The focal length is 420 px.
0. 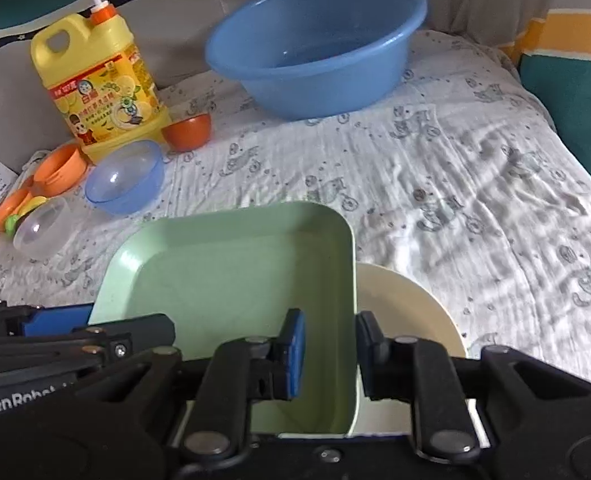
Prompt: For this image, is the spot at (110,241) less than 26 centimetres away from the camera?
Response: no

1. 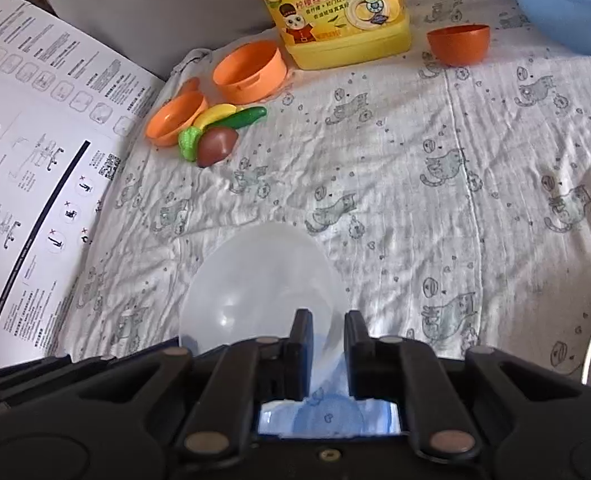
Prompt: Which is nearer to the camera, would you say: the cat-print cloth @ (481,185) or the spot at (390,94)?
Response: cat-print cloth @ (481,185)

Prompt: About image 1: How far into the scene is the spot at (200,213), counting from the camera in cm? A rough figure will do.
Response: 43

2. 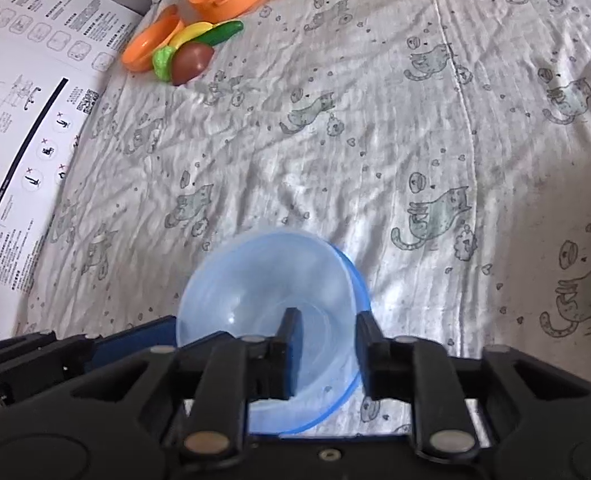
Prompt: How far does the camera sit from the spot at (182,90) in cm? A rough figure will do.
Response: 41

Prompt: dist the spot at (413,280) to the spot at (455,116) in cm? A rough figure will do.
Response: 12

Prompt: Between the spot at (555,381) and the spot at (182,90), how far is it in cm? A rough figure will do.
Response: 42

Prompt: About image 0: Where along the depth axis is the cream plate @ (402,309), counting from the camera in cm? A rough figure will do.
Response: 25

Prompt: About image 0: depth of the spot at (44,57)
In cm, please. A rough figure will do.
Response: 47

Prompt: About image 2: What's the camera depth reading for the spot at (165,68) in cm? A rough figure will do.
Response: 41

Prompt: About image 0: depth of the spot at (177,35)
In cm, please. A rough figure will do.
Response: 59

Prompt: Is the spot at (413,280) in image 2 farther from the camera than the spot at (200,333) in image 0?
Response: yes

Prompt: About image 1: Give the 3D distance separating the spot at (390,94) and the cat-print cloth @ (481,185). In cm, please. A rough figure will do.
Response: 15

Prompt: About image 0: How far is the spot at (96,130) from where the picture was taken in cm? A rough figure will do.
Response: 53

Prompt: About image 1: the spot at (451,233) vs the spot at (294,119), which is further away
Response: spot at (294,119)

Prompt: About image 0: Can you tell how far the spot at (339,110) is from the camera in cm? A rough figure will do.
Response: 45

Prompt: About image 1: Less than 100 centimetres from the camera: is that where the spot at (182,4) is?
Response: yes

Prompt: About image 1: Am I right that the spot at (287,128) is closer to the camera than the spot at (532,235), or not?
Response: no

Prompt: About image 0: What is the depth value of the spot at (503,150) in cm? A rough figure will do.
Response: 35

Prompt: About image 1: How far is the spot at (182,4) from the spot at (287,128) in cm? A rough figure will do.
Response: 35

